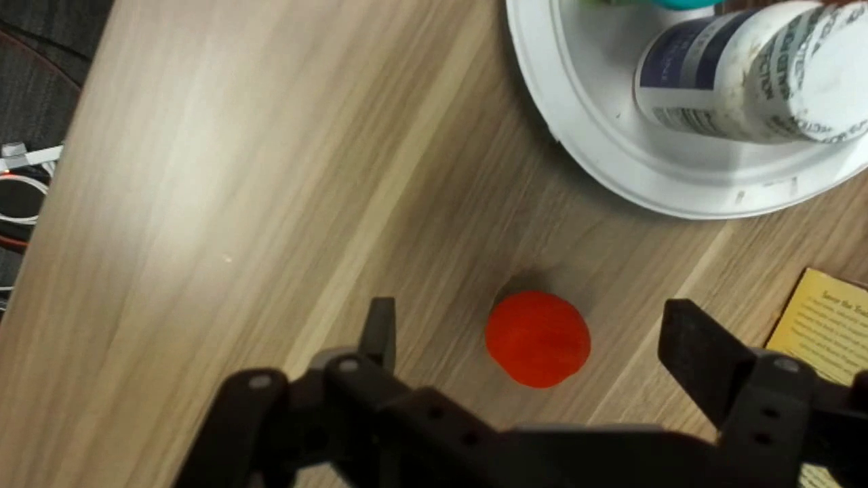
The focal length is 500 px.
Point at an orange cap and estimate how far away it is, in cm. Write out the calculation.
Location: (538, 336)
Endpoints: (502, 300), (572, 374)
Apparent size = √((572 − 502)² + (374 − 300)²) = 102 px
Physical size ≈ 4.3 cm
Depth = focal length × physical size ÷ apparent size = 500 × 4.3 ÷ 102 = 21.1 cm
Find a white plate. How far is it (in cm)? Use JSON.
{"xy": [694, 177], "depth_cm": 22.5}
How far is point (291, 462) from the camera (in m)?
0.112
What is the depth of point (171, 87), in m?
0.197
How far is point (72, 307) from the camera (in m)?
0.219
